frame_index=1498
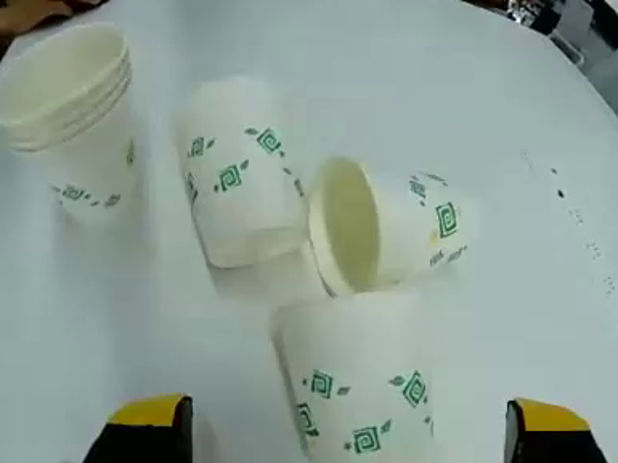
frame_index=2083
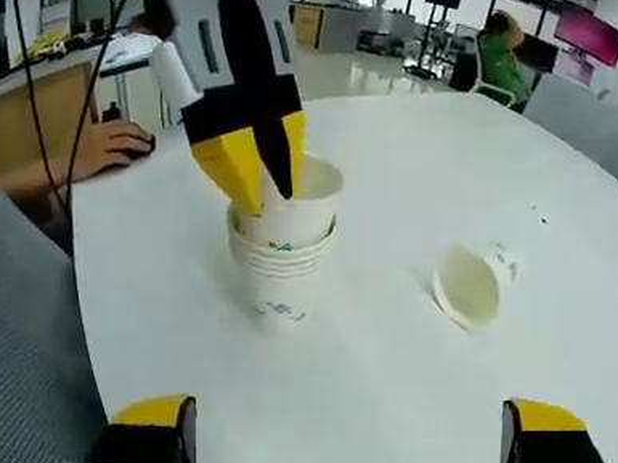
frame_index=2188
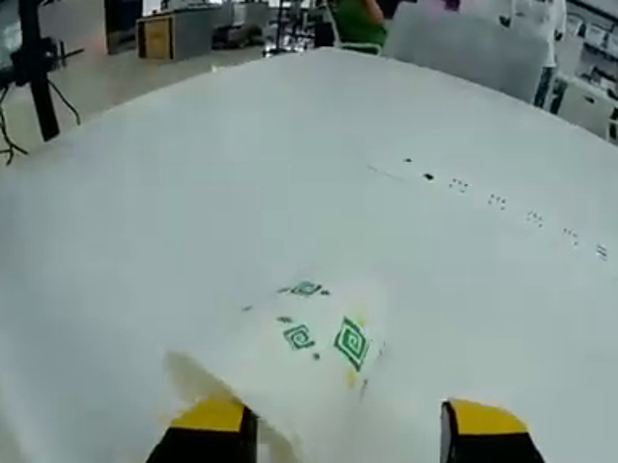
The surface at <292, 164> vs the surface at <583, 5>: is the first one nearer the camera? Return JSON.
{"result": true}
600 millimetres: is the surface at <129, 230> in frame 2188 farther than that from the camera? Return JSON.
{"result": false}
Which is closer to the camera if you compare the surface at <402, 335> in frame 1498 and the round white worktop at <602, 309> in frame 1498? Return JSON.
{"result": "surface at <402, 335> in frame 1498"}
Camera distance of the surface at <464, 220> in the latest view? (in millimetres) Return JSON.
{"result_mm": 271}
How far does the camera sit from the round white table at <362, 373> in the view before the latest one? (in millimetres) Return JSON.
{"result_mm": 245}
